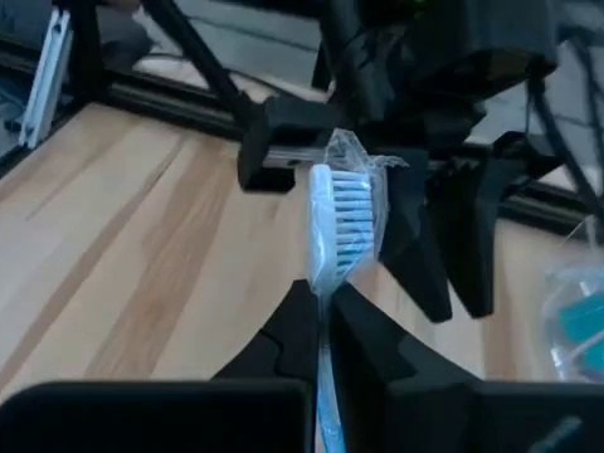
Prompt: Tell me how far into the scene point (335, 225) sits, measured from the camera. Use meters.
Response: The camera sees point (335, 225) at a depth of 0.10 m.

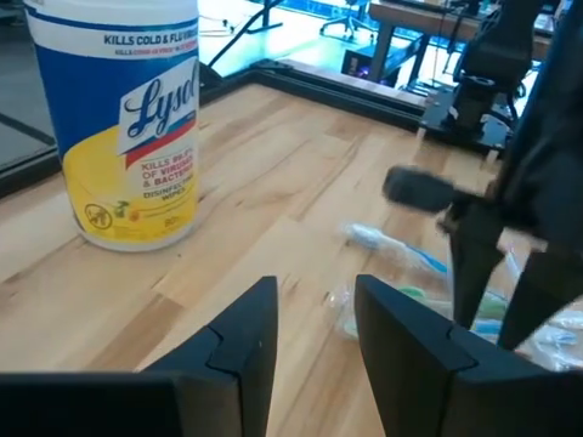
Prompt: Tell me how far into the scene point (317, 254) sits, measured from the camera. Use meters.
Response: The camera sees point (317, 254) at a depth of 0.36 m.

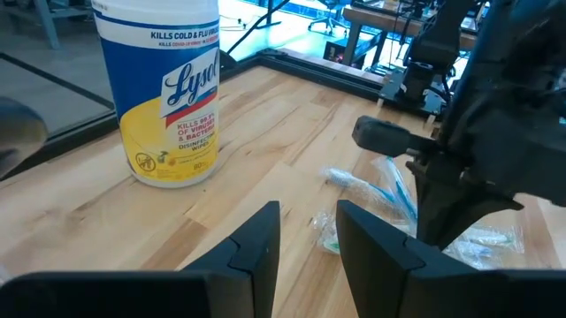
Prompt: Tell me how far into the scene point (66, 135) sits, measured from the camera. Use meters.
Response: The camera sees point (66, 135) at a depth of 0.36 m.

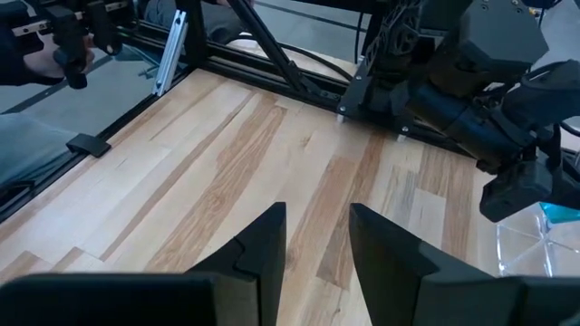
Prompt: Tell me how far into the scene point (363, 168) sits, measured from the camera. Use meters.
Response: The camera sees point (363, 168) at a depth of 0.45 m.

